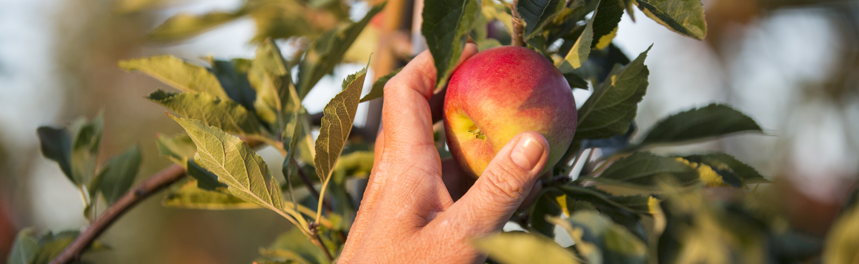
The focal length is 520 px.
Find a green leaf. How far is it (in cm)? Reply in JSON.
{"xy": [700, 125], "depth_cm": 33.2}
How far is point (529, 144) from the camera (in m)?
0.239
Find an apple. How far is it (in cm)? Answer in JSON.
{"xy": [506, 106], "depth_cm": 25.8}
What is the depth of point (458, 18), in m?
0.242
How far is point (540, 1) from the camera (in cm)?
24.5
